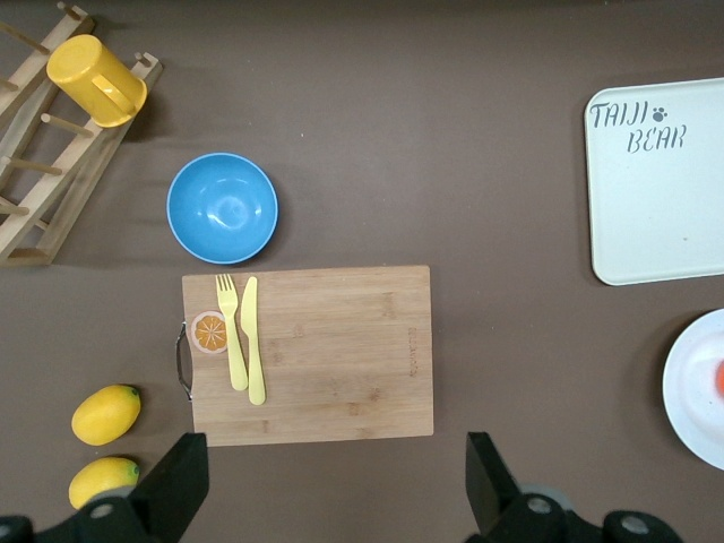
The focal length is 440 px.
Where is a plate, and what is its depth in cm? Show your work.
Pixel: (222, 206)
Opposite edges: (182, 169), (261, 248)
Size in the image = sqrt((261 - 182)^2 + (248 - 169)^2) = 112 px
True size: about 13.4 cm
Distance from the camera = focal length * true size / size in the image = 440 * 13.4 / 112 = 52.6 cm
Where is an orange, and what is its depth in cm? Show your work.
Pixel: (207, 327)
Opposite edges: (208, 311), (208, 353)
Size in the image = 353 - 311 = 42 px
True size: about 5.6 cm
Distance from the camera = focal length * true size / size in the image = 440 * 5.6 / 42 = 58.7 cm
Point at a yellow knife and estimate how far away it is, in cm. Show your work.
Pixel: (257, 393)
Opposite edges: (247, 282), (256, 404)
Size in the image = sqrt((256 - 247)^2 + (404 - 282)^2) = 122 px
True size: about 16.5 cm
Distance from the camera = focal length * true size / size in the image = 440 * 16.5 / 122 = 59.5 cm
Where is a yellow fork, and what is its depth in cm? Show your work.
Pixel: (227, 296)
Opposite edges: (223, 274), (242, 390)
Size in the image = sqrt((242 - 223)^2 + (390 - 274)^2) = 118 px
True size: about 15.8 cm
Distance from the camera = focal length * true size / size in the image = 440 * 15.8 / 118 = 58.9 cm
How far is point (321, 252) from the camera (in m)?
0.594
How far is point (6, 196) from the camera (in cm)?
57.2
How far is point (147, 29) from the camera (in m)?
0.564
